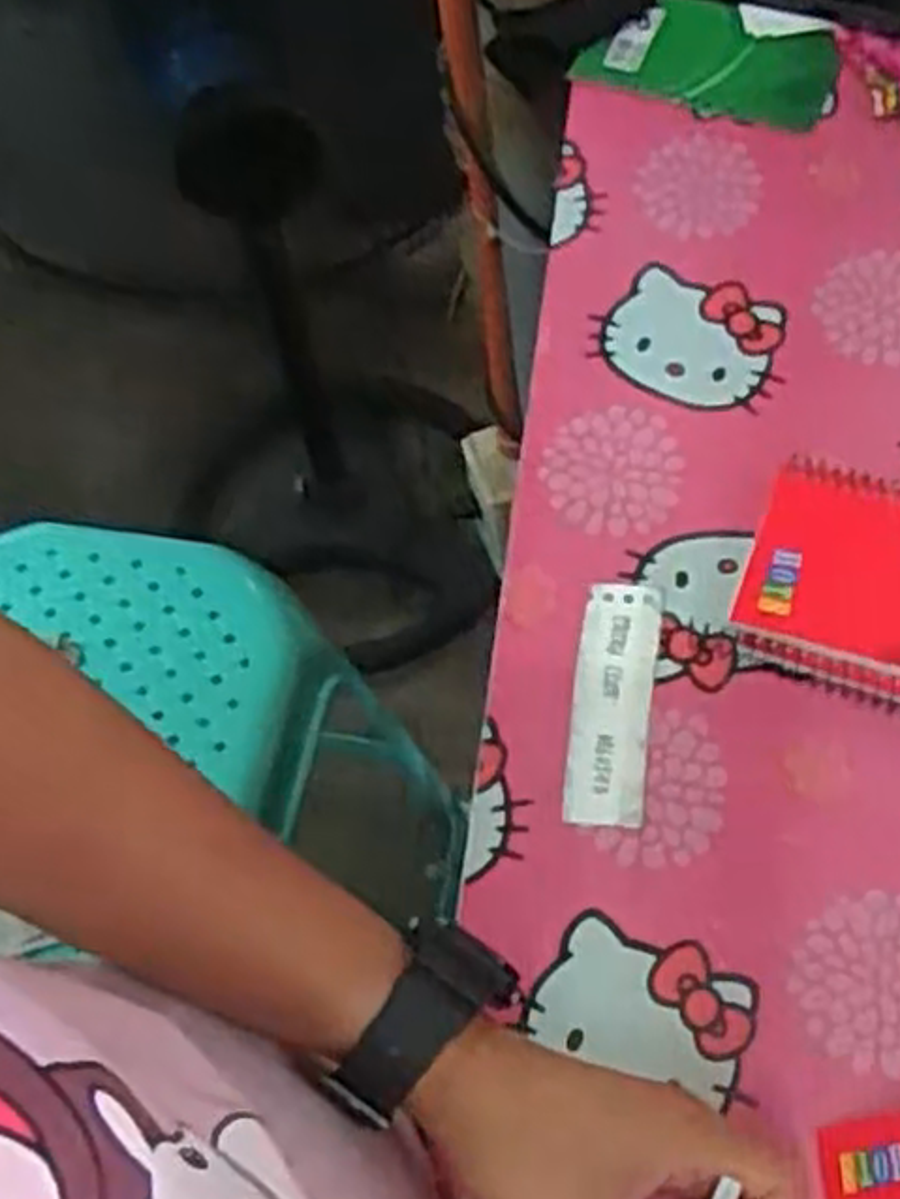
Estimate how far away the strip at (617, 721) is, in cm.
51.0
